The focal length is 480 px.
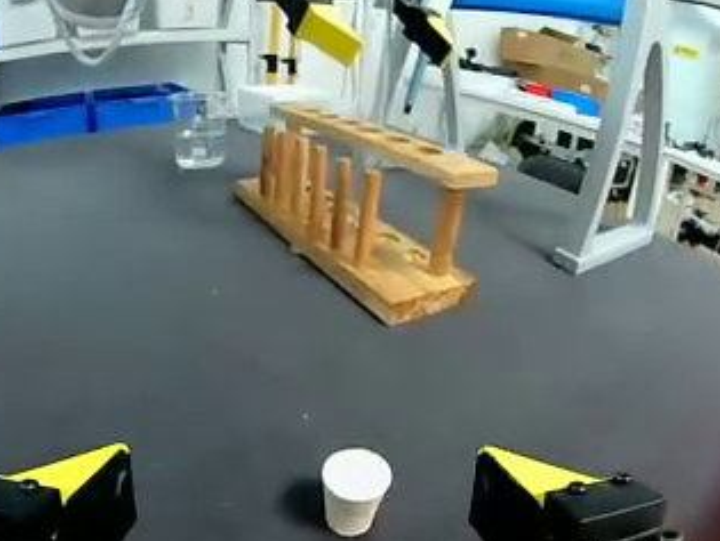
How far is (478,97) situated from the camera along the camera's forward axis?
223.8 cm

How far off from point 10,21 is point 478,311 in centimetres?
185.7

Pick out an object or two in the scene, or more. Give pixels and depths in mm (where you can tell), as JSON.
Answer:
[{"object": "glass beaker", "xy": [202, 131]}, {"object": "stopper", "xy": [353, 487], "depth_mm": 134}]

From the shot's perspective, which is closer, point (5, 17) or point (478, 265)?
point (478, 265)

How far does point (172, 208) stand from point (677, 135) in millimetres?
6169

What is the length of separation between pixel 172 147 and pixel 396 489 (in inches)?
23.10

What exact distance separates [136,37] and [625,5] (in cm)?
175.7

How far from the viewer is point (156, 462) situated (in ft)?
0.523

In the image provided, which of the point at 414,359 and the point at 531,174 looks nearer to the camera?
the point at 414,359

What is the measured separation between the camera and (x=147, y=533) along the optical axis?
13.1 cm

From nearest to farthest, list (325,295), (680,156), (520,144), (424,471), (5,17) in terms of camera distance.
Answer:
(424,471) < (325,295) < (5,17) < (680,156) < (520,144)

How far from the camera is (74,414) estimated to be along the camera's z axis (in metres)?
0.173

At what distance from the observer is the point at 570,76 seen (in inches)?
117.45

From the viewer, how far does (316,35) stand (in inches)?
10.41

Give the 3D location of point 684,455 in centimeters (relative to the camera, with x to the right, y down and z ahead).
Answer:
(15.7, 8.5, 17.9)

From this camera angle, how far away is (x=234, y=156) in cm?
57.2

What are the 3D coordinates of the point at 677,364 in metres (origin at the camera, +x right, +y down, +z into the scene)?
(0.198, 0.055, 0.247)

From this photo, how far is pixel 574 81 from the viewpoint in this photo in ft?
9.759
